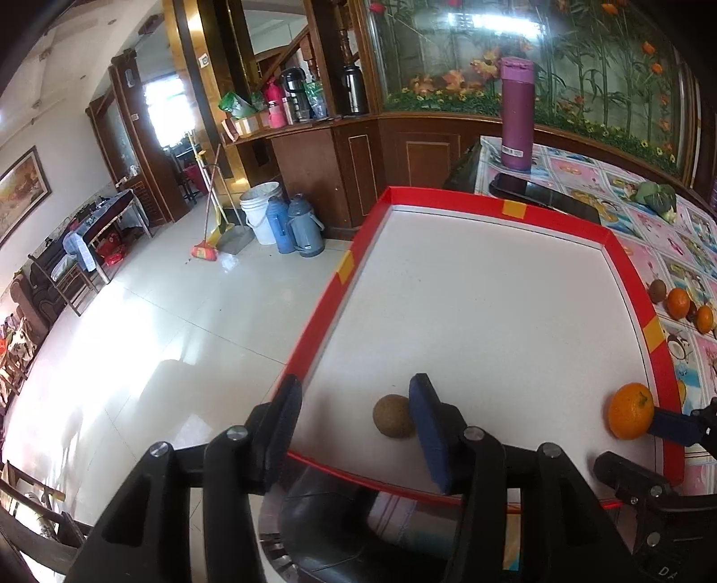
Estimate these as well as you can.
Looking at this photo, is the spot at x=248, y=250 or the spot at x=314, y=454 farther from where the picture was taken?
Answer:
spot at x=248, y=250
Using depth, how far is the spot at x=170, y=257 from the spot at x=334, y=184 (m)? Digits only.
Answer:
1.74
How far away does the spot at x=334, y=184 sit from the point where this was shot (m)? Digits only.
Answer:
1.38
